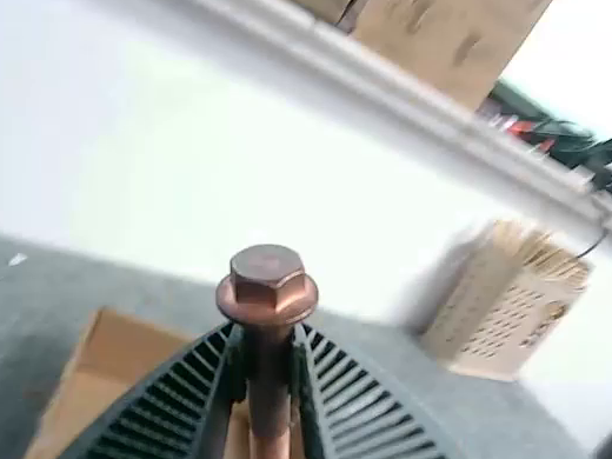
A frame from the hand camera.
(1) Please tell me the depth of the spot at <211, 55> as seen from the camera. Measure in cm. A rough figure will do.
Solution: Its depth is about 43 centimetres.
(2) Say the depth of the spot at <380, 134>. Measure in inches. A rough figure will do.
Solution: The spot at <380, 134> sits about 21 inches away.
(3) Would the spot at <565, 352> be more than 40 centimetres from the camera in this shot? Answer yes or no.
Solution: Yes
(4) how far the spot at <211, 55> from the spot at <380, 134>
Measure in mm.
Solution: About 185 millimetres, straight-line.
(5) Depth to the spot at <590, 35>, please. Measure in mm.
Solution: Close to 1135 millimetres.
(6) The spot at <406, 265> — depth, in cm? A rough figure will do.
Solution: The depth is 64 centimetres.
